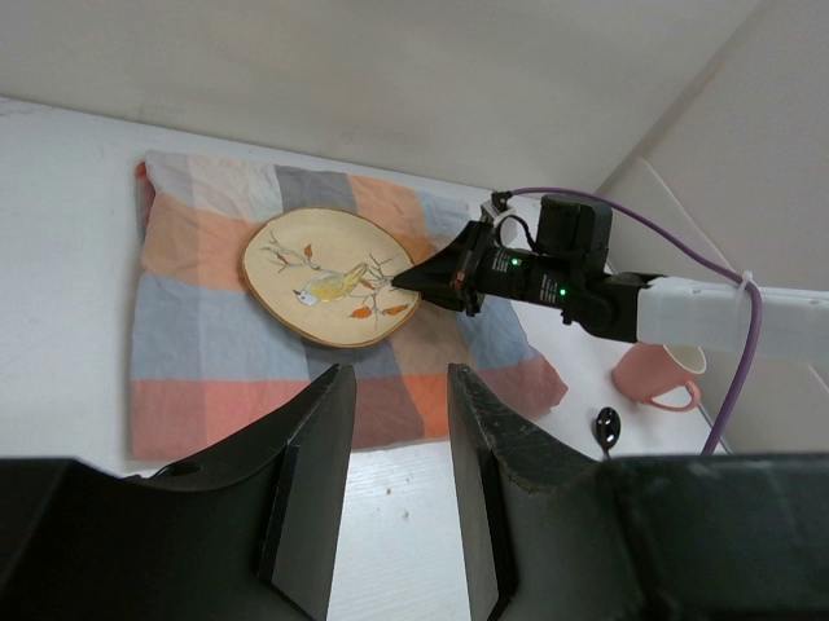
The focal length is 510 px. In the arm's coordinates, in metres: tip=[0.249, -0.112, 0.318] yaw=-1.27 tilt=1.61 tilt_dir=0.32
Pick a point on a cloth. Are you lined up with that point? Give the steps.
Cloth: pixel (216, 362)
Where the gripper would land if it went straight down: (221, 605)
Gap right in the image ≈ -0.054 m
Gap up in the image ≈ 0.191 m
Image right, in the arm's axes = (cos(yaw), sin(yaw)) = (cos(-1.27), sin(-1.27)) = (0.296, -0.955)
Image up, in the arm's axes = (-sin(yaw), cos(yaw)) = (0.955, 0.296)
Move = gap right · image right + gap up · image up = -0.054 · (0.296, -0.955) + 0.191 · (0.955, 0.296) = (0.166, 0.108) m
New position = tip + move = (0.249, -0.112) + (0.166, 0.108) = (0.415, -0.004) m
Distance to move = √(0.166² + 0.108²) = 0.198 m
Lined up (within 0.02 m)? 0.198 ≥ 0.02, so no
